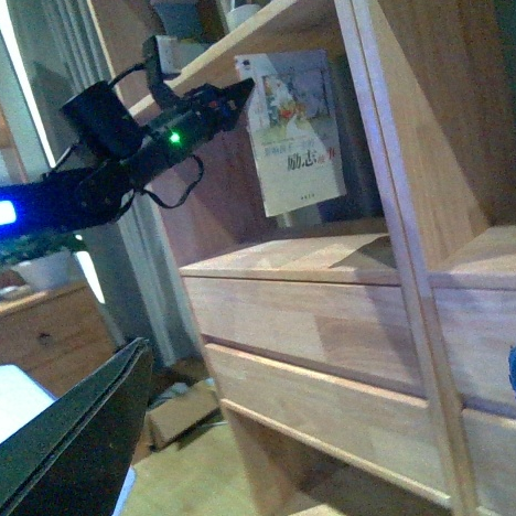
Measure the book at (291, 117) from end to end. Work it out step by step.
Physical size ~ 19.7 cm
Endpoints: (279, 53), (309, 204)
Size in pixels = sqrt((309 - 279)**2 + (204 - 53)**2) = 154 px
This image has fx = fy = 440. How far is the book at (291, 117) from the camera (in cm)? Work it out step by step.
Distance from the camera = focal length * physical size / size in pixels = 440 * 19.7 / 154 = 56.3 cm
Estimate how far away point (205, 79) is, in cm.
69.0
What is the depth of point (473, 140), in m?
0.543
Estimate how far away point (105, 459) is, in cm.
8.0
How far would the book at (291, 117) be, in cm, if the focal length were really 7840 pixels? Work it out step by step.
Distance from the camera = focal length * physical size / size in pixels = 7840 * 19.7 / 154 = 1002.9 cm
